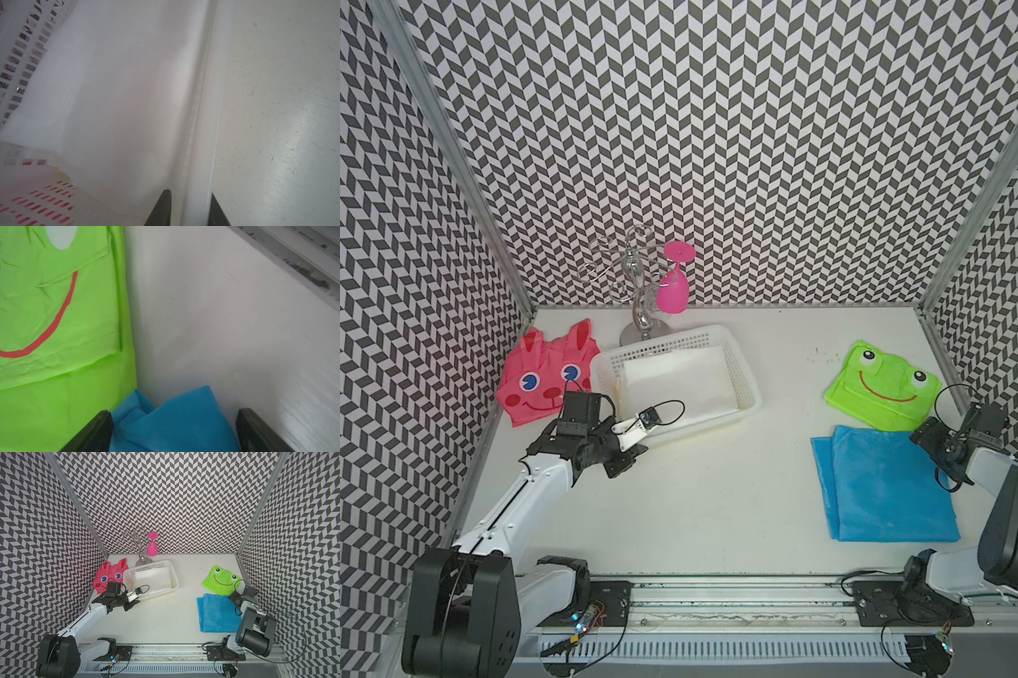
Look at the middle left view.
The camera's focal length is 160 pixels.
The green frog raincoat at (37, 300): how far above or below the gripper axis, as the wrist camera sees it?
up 0.042 m
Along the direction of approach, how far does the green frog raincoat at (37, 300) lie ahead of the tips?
approx. 0.071 m
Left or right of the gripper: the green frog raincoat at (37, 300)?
left
